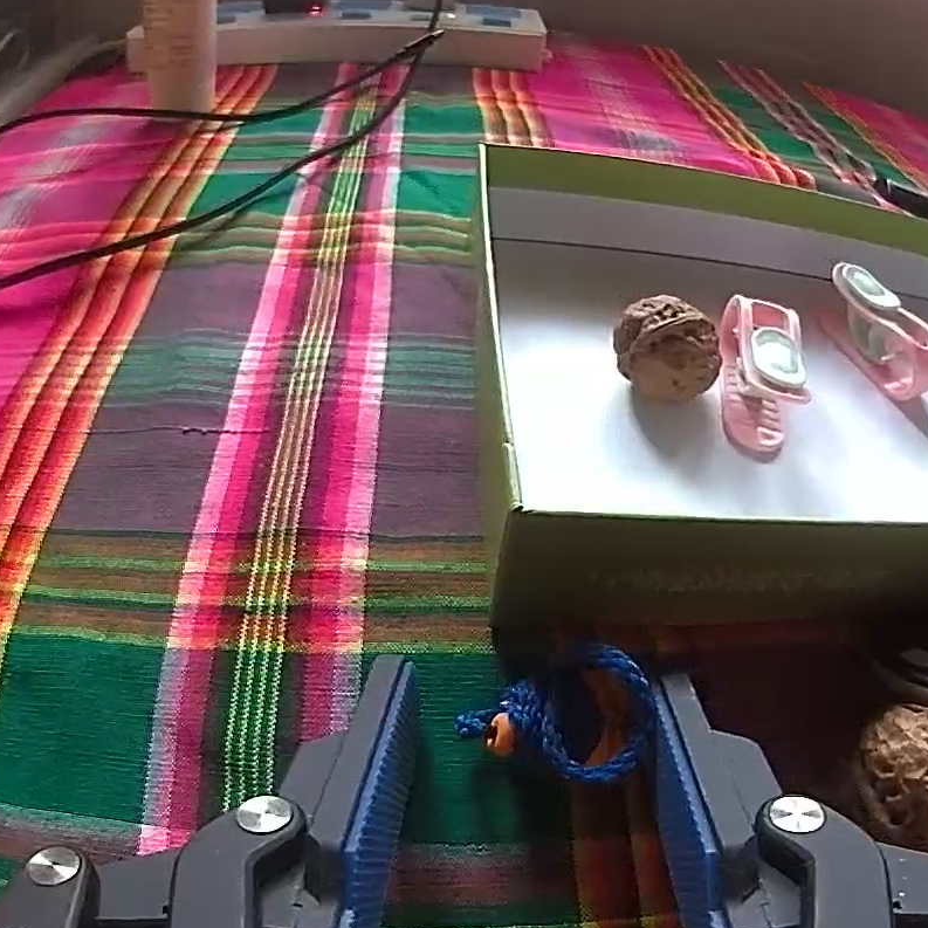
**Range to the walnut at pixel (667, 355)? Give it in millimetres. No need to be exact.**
About 170 millimeters

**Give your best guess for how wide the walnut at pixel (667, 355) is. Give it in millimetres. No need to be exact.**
About 26 millimeters

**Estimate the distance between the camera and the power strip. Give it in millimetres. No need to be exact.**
About 340 millimeters

